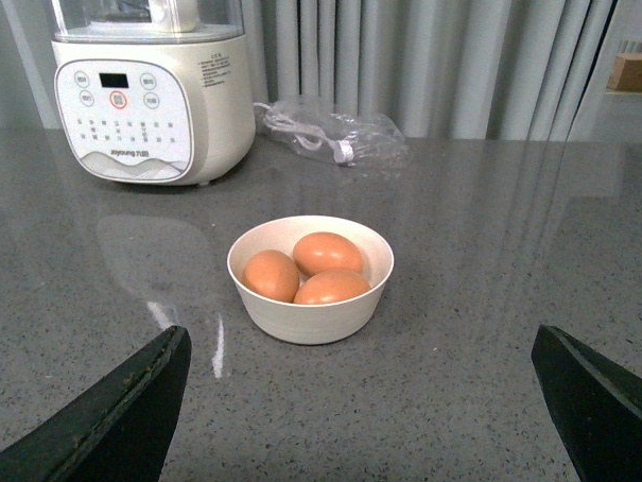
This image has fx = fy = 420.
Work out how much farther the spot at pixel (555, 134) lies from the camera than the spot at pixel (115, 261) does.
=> 33.4 cm.
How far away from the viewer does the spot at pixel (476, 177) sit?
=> 56.5 cm.
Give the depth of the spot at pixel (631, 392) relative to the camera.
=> 7.4 cm.
